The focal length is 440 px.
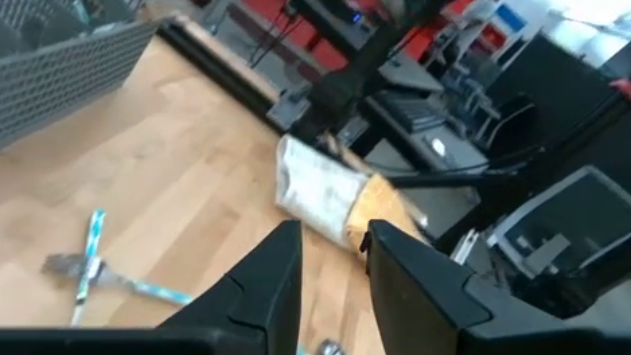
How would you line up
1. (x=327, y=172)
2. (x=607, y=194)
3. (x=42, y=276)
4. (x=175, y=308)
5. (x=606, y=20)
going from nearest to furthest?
1. (x=42, y=276)
2. (x=175, y=308)
3. (x=327, y=172)
4. (x=607, y=194)
5. (x=606, y=20)

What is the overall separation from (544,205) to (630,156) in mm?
1312

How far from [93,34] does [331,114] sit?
0.485 m

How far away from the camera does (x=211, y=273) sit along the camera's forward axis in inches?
19.22

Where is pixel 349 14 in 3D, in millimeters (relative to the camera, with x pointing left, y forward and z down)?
(-104, 1356, -512)

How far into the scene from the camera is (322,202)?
2.327ft

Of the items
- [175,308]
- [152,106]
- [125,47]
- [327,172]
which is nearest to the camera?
[175,308]

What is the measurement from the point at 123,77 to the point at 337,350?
444 millimetres

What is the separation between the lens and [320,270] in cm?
63.2

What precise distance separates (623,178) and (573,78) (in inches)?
71.67

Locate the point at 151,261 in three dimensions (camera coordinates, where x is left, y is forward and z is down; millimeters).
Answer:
(169, 444, 86)

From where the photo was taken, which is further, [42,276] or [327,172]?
[327,172]

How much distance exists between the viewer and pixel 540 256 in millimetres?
2509

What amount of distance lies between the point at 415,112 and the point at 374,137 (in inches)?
6.41

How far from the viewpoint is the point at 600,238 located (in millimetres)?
2394

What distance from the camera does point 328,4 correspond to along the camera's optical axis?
1.340 meters

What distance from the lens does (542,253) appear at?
2502 mm

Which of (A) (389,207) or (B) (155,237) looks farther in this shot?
(A) (389,207)

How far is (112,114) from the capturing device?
1.838 feet

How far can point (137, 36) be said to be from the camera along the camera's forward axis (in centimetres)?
50.7

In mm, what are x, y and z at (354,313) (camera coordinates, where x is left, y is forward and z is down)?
(-54, 615, 190)

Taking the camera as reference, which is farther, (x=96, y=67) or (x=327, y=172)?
(x=327, y=172)

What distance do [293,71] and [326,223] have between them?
252.5 cm
